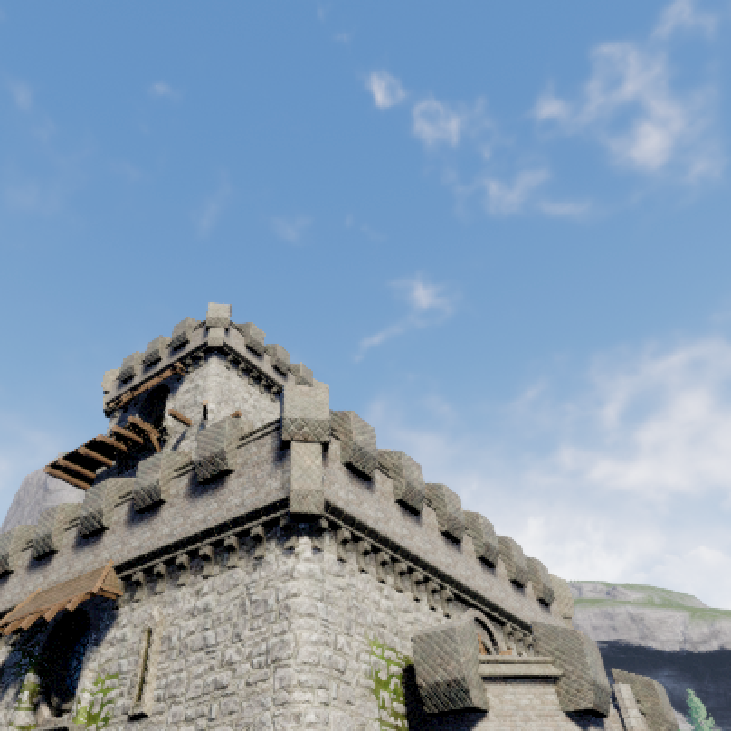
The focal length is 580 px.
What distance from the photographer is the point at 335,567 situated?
15445 mm

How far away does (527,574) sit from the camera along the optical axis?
2616 cm

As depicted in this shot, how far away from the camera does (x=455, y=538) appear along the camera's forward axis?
2168 centimetres

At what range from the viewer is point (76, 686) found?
18.0 m

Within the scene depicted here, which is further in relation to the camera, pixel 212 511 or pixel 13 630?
pixel 13 630

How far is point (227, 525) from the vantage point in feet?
53.1

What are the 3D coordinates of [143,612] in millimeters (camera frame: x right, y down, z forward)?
(-6722, 7568, 16792)

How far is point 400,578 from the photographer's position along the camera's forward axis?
18.0 m

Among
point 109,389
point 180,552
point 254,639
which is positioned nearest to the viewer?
point 254,639

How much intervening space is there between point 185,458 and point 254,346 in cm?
1637

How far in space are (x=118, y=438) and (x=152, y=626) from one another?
1781 centimetres

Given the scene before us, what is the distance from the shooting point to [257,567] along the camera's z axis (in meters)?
15.2

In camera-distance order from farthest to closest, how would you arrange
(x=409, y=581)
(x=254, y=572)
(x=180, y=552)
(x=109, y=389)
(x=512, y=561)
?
(x=109, y=389)
(x=512, y=561)
(x=409, y=581)
(x=180, y=552)
(x=254, y=572)

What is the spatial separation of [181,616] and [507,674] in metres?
8.83

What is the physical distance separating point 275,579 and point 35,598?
11.0 meters

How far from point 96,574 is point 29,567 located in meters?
5.33

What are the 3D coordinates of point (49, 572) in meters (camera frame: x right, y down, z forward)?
(-11.67, 7.80, 20.17)

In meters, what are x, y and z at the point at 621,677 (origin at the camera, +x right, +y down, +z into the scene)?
(8.65, 10.90, 21.04)

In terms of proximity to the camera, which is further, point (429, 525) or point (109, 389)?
point (109, 389)

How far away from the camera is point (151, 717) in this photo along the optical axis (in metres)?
14.6

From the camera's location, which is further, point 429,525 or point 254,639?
point 429,525

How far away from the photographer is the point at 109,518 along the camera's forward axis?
769 inches

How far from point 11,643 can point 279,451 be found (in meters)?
13.1
